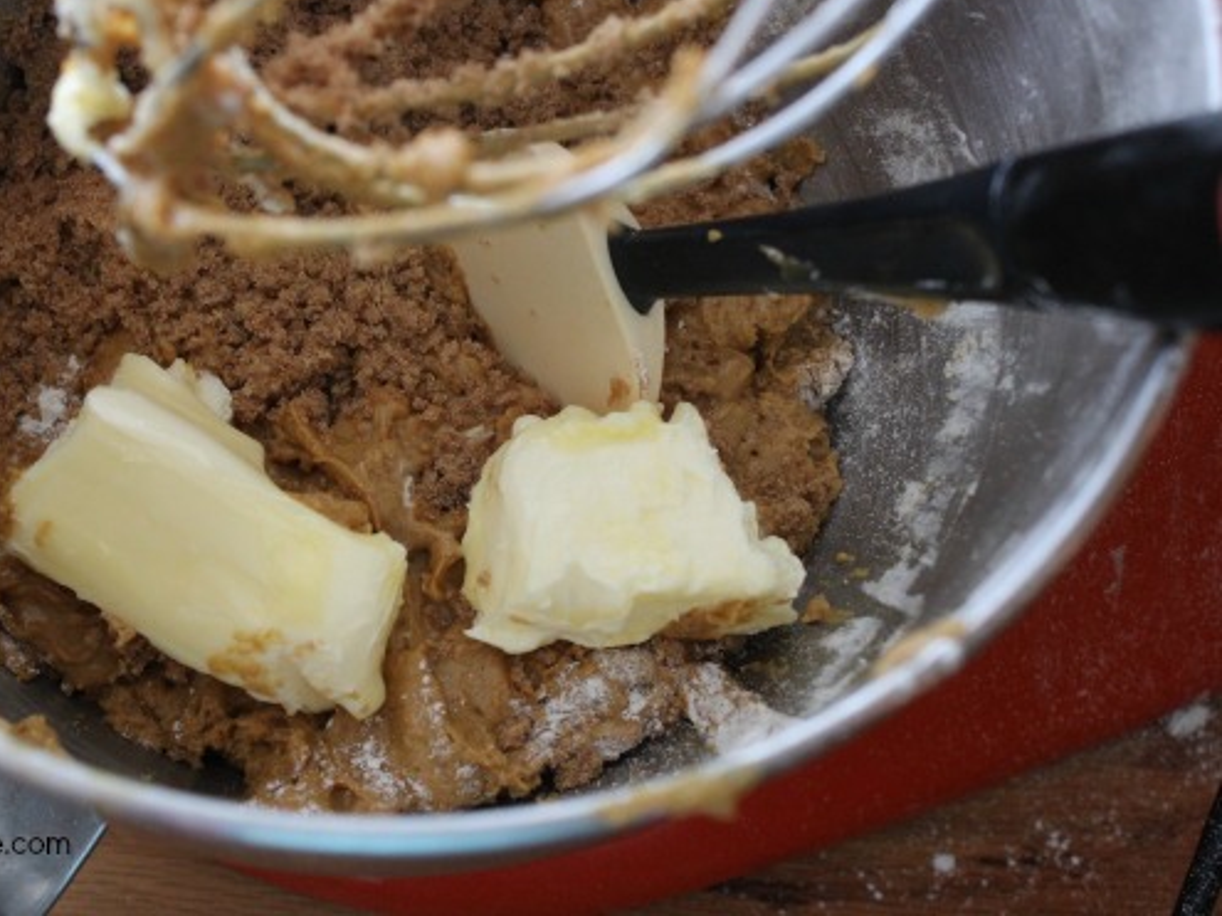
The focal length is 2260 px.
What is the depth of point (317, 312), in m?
0.444
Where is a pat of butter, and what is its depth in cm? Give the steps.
Location: (206, 544)
Edge pixels: (62, 435), (383, 692)
Size in the image = √((383 − 62)² + (692 − 435)²) = 411 px
Actual size ≈ 7.5 cm
Distance = focal length × actual size ÷ size in the image = 2260 × 7.5 ÷ 411 = 41.2 cm
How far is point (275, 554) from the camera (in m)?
0.413
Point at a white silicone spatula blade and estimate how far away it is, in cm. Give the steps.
Location: (564, 309)
Edge pixels: (490, 230), (652, 401)
Size in the image = √((652 − 490)² + (401 − 230)²) = 236 px
Actual size ≈ 4.6 cm
Distance = focal length × actual size ÷ size in the image = 2260 × 4.6 ÷ 236 = 44.1 cm
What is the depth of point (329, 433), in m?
0.445
